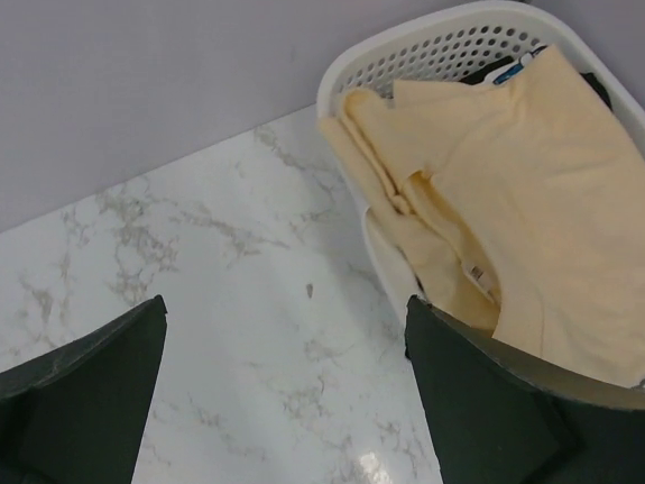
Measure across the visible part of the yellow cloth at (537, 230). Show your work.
Real span ≈ 26.8 cm
Edges: (442, 82), (635, 383)
Span in the image = √((635 - 442)² + (383 - 82)²) = 358 px
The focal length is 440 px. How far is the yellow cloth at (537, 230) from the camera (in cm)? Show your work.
Depth = focal length · real span / span in the image = 440 · 26.8 / 358 = 32.9 cm
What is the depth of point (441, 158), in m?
0.356
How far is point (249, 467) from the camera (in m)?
0.349
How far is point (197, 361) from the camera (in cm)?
37.6
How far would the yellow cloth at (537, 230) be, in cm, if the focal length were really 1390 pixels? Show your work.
Depth = focal length · real span / span in the image = 1390 · 26.8 / 358 = 104.1 cm
